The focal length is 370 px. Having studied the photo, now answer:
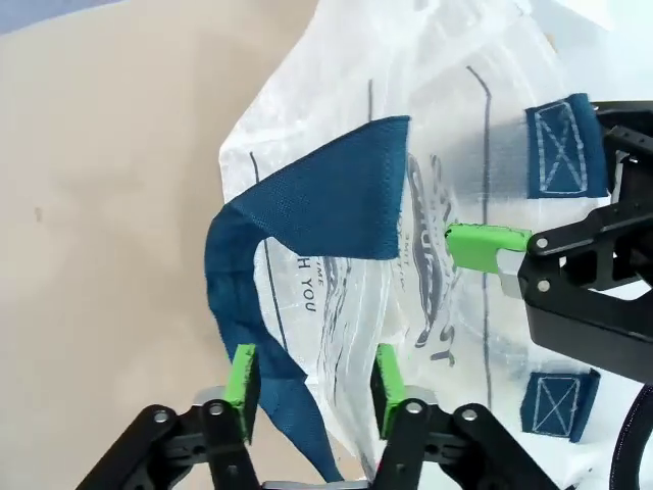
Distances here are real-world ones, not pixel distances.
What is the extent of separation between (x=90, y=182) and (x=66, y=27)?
171 millimetres

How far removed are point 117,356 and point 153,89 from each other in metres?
0.256

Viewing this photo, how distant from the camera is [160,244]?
31.3 cm

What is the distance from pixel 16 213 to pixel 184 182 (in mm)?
171

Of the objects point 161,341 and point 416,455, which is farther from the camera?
point 161,341

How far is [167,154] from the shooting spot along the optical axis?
1.007 feet

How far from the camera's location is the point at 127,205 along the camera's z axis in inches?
11.64

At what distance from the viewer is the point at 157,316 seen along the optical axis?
31.7 centimetres

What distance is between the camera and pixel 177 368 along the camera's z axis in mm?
329

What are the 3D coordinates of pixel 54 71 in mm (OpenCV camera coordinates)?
(-267, -184, 244)

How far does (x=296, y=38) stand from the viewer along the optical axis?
337 mm

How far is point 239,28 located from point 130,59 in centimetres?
11.4

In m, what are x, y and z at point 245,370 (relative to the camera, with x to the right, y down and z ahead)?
(-0.031, 0.037, 0.124)

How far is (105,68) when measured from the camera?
10.53 inches

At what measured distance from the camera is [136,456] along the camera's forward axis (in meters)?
0.077

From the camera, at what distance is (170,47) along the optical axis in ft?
0.952

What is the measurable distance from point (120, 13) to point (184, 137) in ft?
0.506

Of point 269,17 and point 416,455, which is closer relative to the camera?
point 416,455

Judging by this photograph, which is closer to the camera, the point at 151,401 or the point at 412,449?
the point at 412,449

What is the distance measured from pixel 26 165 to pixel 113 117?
3.87 inches

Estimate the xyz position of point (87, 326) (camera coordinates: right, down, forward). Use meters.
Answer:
(-0.230, 0.058, 0.287)
